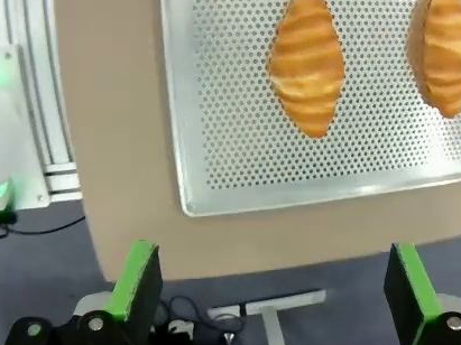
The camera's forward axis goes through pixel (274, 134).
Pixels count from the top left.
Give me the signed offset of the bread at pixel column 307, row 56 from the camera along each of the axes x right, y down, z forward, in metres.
(0.030, -0.070, 0.363)
